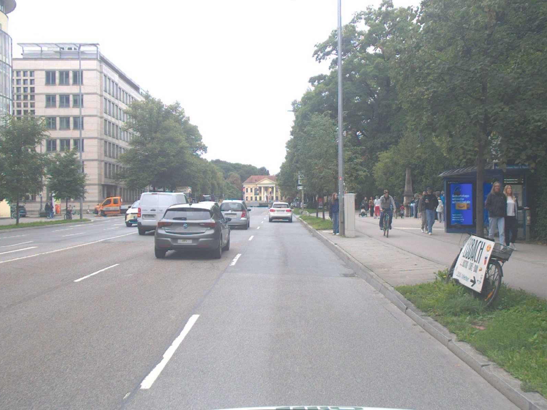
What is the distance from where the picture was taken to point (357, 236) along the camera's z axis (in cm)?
2062

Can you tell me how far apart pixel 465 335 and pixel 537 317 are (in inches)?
47.4

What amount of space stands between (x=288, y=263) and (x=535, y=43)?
25.4 feet

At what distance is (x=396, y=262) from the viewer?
12.6 meters

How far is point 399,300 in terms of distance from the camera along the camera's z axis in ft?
28.6

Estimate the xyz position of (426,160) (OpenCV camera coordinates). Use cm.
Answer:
(1321, -367, 4725)

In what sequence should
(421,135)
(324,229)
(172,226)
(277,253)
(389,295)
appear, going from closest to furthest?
(421,135)
(389,295)
(172,226)
(277,253)
(324,229)

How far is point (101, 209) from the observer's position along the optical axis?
67133 millimetres

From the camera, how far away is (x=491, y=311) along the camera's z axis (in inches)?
283

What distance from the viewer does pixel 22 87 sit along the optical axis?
79.4 m

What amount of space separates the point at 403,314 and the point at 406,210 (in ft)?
135

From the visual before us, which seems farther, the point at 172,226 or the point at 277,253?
the point at 277,253

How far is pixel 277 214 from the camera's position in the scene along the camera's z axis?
134 feet

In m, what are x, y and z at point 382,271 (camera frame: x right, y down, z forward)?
(2.19, 1.28, 11.03)

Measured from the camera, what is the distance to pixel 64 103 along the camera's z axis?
7949cm

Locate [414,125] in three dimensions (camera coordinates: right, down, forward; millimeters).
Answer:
(2017, -1083, 7852)

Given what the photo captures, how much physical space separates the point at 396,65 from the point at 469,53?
1.09 metres

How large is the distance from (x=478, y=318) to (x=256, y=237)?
53.7ft

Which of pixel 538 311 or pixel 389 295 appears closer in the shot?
pixel 538 311

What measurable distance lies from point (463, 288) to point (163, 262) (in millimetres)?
7686

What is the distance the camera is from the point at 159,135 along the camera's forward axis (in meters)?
79.3

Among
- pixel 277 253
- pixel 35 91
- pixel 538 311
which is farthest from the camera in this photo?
pixel 35 91

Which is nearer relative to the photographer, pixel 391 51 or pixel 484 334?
pixel 484 334
